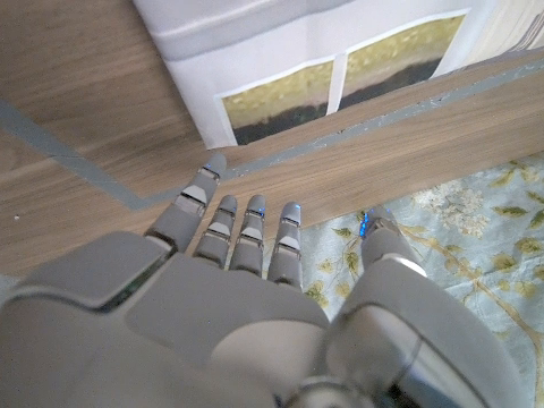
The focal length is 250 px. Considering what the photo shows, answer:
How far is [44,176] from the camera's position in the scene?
0.206 meters

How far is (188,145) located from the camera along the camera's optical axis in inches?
8.82

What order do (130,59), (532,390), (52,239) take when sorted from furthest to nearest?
(532,390), (52,239), (130,59)

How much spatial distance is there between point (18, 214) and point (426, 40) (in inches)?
14.60

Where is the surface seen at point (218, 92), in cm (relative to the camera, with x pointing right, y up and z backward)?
(-3.4, 6.5, -16.1)

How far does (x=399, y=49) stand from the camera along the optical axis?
0.591ft

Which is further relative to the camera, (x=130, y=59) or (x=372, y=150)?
(x=372, y=150)

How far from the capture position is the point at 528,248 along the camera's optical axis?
43.5 cm

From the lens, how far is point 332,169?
0.333m

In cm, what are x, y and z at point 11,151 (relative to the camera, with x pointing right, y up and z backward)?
(-18.4, 3.4, -17.8)

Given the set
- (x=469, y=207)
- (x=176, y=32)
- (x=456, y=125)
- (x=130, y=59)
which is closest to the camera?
(x=176, y=32)

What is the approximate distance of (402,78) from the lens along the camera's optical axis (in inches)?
8.10

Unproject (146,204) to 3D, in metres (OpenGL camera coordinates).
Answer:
(-0.140, -0.001, -0.281)

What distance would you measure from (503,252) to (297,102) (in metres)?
0.487

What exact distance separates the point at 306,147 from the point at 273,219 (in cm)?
17.0

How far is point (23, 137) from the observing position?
0.567 ft

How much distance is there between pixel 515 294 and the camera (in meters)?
0.417

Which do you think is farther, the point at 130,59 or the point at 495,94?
the point at 495,94

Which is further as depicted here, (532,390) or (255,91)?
(532,390)

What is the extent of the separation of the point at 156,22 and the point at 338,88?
0.125m

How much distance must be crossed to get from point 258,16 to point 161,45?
5.2 centimetres

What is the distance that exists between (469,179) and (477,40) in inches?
15.82

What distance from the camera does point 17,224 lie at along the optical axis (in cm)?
24.8
